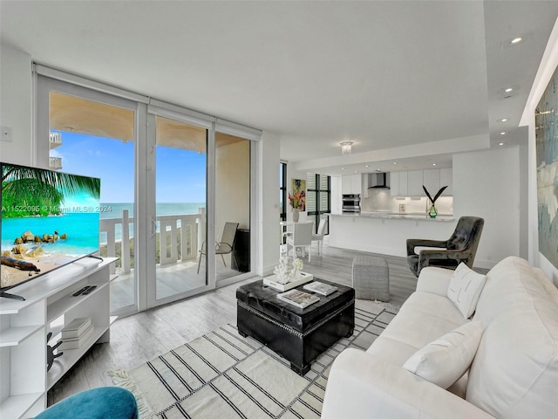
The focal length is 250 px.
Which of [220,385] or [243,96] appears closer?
[220,385]

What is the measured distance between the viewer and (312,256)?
5.93 m

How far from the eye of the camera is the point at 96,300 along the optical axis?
2213 mm

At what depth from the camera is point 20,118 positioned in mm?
1980

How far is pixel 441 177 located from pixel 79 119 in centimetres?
739

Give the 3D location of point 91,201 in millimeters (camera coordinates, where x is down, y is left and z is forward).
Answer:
(-71, 1618, 2125)

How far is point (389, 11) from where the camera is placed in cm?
156

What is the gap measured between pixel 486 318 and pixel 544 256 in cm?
118

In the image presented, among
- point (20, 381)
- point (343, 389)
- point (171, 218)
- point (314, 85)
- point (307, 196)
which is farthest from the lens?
point (307, 196)

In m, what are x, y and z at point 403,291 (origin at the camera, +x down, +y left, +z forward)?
(1.17, -1.77, 3.52)

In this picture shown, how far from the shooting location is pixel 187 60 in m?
2.12

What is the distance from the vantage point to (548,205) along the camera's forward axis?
5.90 feet

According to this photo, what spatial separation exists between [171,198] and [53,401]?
2.14m

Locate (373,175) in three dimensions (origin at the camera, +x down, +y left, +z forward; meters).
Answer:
(-1.07, -2.93, 7.64)

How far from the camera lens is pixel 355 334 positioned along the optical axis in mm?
2395

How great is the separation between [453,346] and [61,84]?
11.9 ft

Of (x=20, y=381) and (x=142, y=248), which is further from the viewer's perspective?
(x=142, y=248)

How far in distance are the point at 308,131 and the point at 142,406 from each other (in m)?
4.01

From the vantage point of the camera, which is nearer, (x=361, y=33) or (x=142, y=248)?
(x=361, y=33)

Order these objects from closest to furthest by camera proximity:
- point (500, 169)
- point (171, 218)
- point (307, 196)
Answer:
point (171, 218), point (500, 169), point (307, 196)

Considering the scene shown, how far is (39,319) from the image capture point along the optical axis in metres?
1.44

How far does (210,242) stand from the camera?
11.7 feet

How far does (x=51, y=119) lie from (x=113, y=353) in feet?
7.28
